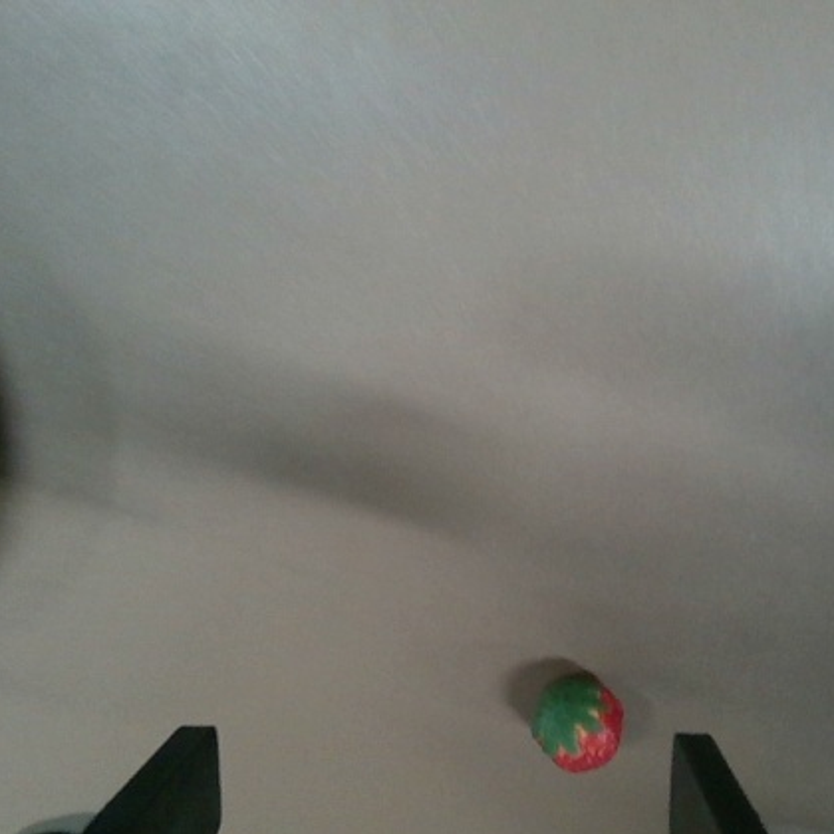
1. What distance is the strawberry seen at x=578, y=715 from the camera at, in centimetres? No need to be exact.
27
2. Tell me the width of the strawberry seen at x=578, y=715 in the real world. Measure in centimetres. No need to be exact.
3
